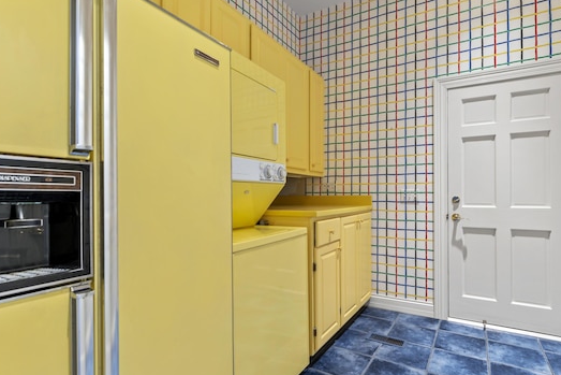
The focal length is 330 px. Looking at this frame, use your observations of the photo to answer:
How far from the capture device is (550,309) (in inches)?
89.0

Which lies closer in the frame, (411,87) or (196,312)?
(196,312)

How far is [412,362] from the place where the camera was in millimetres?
1976

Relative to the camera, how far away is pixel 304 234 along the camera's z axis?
73.0 inches

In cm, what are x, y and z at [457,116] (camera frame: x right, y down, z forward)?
(143, -57, 257)

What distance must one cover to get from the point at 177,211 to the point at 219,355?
0.59 meters

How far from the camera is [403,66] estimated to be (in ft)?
9.13

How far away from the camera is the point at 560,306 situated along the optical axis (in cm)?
223

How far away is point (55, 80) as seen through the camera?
793mm

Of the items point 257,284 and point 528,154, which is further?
point 528,154

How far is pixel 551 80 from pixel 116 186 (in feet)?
9.28

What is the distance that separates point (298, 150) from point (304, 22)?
5.06ft

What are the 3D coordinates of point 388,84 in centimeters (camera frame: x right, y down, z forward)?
(96, -91, 284)

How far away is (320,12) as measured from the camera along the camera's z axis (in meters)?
3.22

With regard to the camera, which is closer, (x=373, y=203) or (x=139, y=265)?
(x=139, y=265)

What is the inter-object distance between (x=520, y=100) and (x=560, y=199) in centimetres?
76

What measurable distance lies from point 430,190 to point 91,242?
98.0 inches

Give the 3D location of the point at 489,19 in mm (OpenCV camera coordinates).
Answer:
(1612, -1288, 2455)

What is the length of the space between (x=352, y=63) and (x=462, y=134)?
1172 millimetres

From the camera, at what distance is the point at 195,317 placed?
115cm

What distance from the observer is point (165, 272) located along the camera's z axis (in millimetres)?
1039

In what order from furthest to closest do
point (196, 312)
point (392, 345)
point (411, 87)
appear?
1. point (411, 87)
2. point (392, 345)
3. point (196, 312)

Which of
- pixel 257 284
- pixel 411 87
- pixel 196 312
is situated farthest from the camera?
pixel 411 87
